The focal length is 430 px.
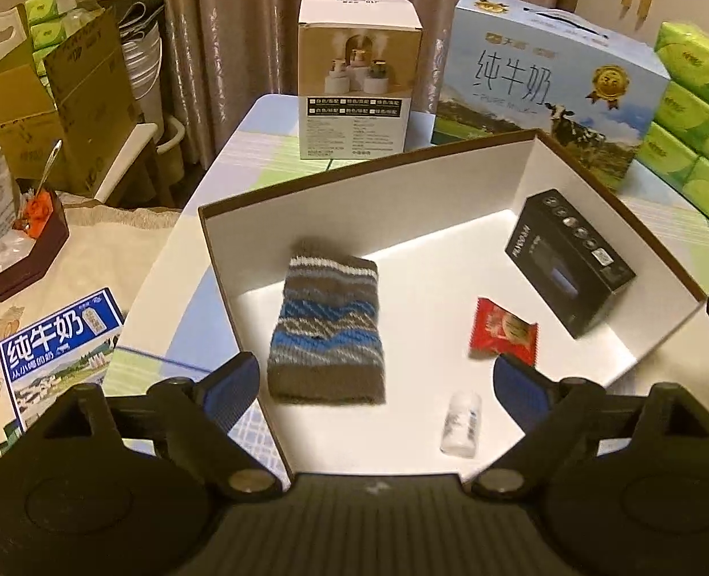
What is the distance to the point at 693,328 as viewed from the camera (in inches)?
14.96

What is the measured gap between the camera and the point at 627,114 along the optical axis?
0.403 m

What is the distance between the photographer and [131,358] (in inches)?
13.66

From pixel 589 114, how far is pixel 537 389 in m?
0.460

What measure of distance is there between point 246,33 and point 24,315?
1.165m

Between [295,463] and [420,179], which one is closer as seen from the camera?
[295,463]

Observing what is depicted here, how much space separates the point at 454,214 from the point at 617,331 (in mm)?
214

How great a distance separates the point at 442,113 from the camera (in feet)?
1.670

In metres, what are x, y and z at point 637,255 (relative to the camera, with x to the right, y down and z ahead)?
(0.254, -0.025, 0.323)

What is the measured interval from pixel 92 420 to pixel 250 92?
1.614 meters

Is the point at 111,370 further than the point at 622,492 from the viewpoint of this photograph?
Yes

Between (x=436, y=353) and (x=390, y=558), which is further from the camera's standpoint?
(x=436, y=353)

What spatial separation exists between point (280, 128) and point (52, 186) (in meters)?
0.716

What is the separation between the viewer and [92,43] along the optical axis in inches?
31.71

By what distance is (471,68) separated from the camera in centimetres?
44.5

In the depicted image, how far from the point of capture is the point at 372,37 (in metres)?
0.387

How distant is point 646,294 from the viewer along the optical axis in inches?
12.75

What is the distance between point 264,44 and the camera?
132.2 cm

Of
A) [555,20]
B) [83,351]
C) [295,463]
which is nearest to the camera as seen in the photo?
[295,463]

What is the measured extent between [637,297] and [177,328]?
428 millimetres

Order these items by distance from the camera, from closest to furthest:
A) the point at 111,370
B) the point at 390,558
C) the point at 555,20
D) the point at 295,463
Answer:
the point at 390,558 < the point at 295,463 < the point at 111,370 < the point at 555,20

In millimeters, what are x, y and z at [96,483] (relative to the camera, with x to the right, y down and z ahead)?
(-42, 33, 55)

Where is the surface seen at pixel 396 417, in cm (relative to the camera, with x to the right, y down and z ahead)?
(3.3, 10.4, 33.0)
